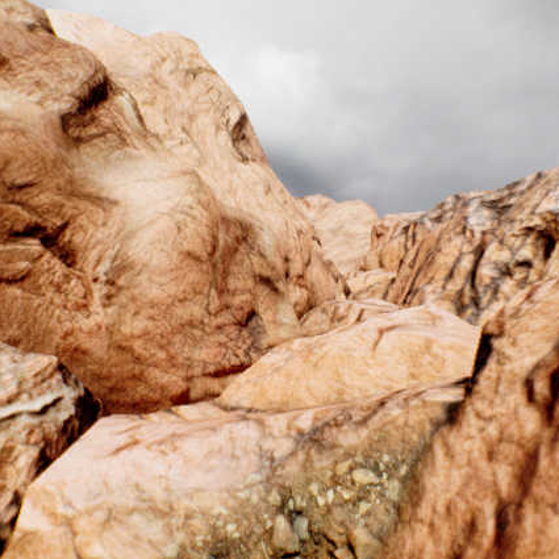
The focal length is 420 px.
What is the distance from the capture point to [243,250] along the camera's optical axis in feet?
49.4

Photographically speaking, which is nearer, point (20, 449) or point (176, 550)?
point (176, 550)

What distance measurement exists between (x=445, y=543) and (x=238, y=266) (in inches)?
412

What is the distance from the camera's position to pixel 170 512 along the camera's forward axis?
8.14m

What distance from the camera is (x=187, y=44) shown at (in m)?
21.2

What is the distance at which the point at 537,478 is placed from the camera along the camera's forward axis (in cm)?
471

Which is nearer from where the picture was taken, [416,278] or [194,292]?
[194,292]

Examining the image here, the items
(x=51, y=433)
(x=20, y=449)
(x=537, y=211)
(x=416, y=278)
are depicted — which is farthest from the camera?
(x=416, y=278)

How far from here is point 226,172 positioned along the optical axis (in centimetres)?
1878

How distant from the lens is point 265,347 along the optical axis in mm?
14133

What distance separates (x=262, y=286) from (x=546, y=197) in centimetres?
1749

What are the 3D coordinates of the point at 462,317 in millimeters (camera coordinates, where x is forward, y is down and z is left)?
(22797, 2078, -10136)

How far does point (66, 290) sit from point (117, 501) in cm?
504

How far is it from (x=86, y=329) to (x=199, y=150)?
10.7 metres

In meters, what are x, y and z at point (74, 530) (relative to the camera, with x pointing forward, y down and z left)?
(8.16, 4.58, 3.73)

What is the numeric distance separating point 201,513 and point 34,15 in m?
13.9

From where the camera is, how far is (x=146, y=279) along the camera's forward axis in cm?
1145

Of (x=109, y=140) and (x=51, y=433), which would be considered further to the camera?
(x=109, y=140)

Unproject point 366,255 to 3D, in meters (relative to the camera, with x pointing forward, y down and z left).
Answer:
(51.12, -2.98, -10.77)

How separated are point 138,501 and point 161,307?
485 centimetres

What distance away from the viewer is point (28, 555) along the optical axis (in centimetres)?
804

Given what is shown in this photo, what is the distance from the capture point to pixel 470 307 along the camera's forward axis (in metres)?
22.8

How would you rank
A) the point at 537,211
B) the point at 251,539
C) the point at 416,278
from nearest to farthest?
the point at 251,539
the point at 537,211
the point at 416,278
